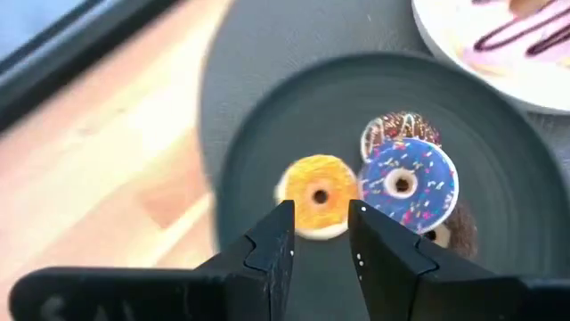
Does reaching the small blue-iced donut located at (408,175) mean moving the hand left or right?
right
How far is the orange mini donut located at (317,183) displaced sideways from the gripper fingers in cm? Number only. Use signs: + is right.
0.6
What is the remaining forward travel for the fingers to reach the black plate located at (307,121) in cm? Number only.
8.5
Which way, and how far, should the hand shift sideways to be centered on the chocolate mini donut located at (403,124) in cm? Number only. Count right as positive.
5.8
Hey, is the hand aimed at the black plate located at (307,121) to within about 3 cm? True or false?
true
